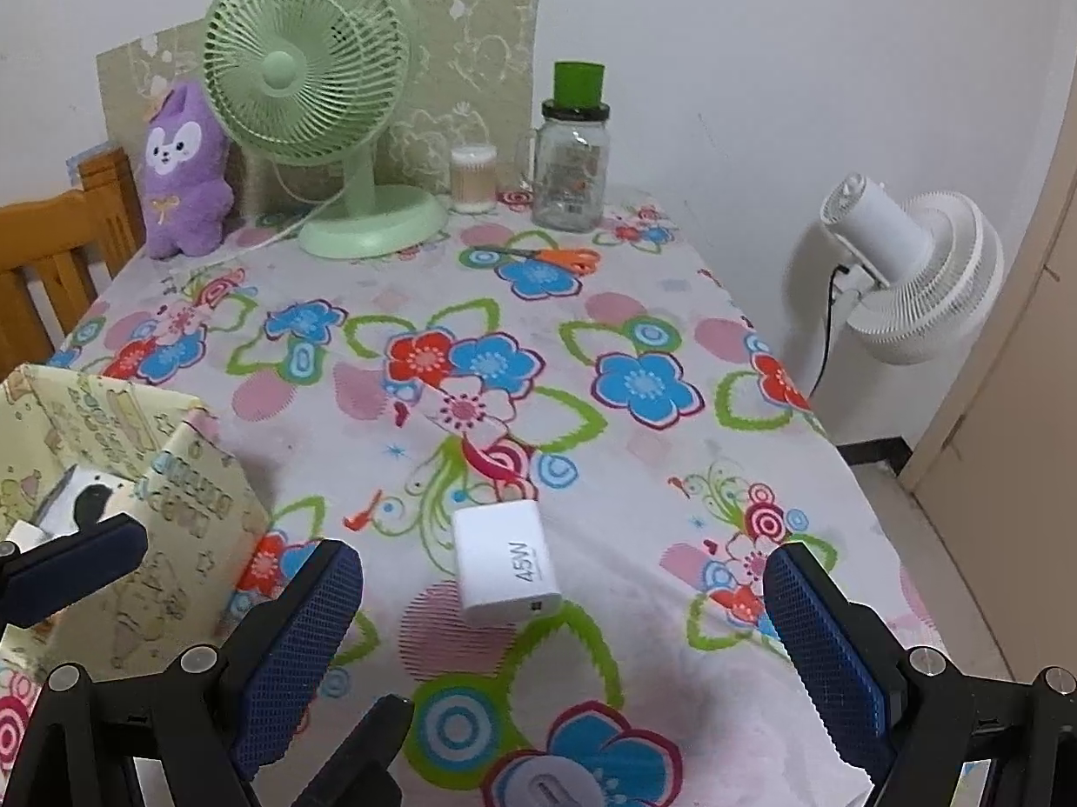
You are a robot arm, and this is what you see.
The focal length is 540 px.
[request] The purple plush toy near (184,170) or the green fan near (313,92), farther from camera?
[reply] The purple plush toy
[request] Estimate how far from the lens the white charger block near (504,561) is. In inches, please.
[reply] 9.5 in
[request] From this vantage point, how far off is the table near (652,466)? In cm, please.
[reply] 32.6 cm
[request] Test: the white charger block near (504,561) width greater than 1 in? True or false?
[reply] True
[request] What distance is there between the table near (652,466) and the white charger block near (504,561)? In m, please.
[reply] 0.123 m
